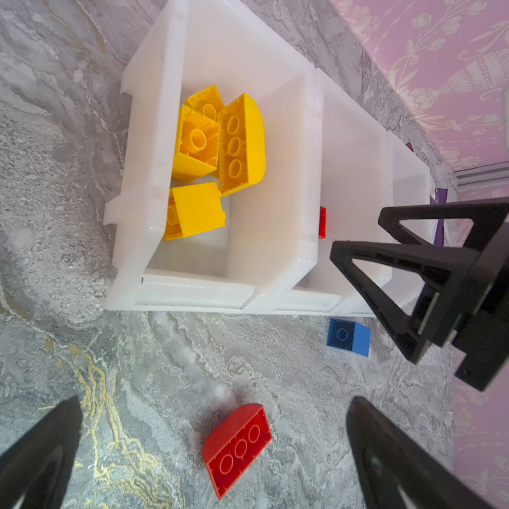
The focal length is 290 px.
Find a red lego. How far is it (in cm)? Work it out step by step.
Location: (238, 440)
Endpoints: (214, 430), (251, 462)
Apparent span = √((251 − 214)² + (462 − 430)²) = 49 px
Real span ≈ 4.1 cm
Depth = focal length × real span ÷ apparent span = 290 × 4.1 ÷ 49 = 24.3 cm
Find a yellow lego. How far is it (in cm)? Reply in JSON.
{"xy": [196, 214], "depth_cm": 20.1}
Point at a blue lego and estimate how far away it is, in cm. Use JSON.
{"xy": [348, 334], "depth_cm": 33.1}
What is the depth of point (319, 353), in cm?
33.5
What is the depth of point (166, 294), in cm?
17.7
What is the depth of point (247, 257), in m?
0.230
